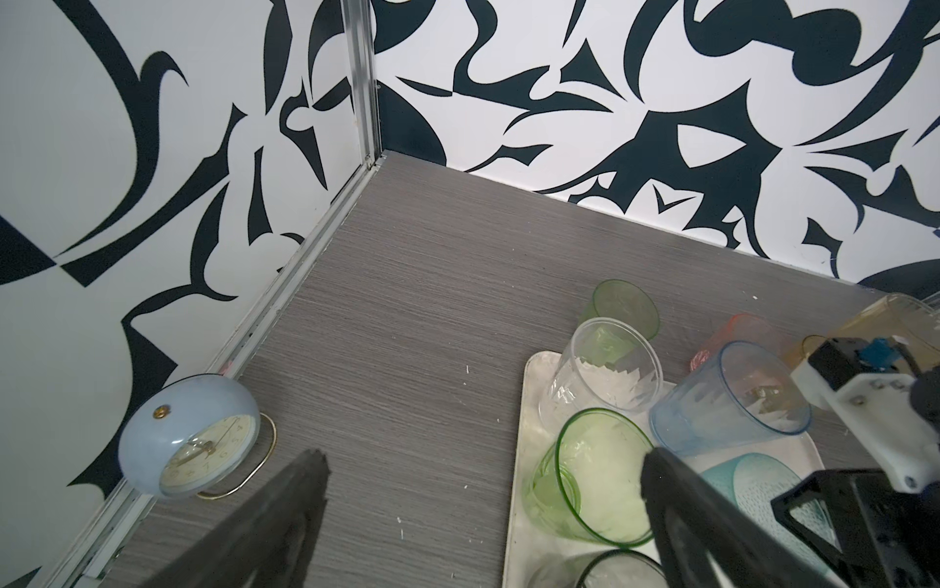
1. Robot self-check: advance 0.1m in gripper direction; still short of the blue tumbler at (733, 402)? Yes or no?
yes
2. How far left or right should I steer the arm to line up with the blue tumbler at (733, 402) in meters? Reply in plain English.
0.219m right.
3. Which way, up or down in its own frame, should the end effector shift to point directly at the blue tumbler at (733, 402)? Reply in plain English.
Move down.
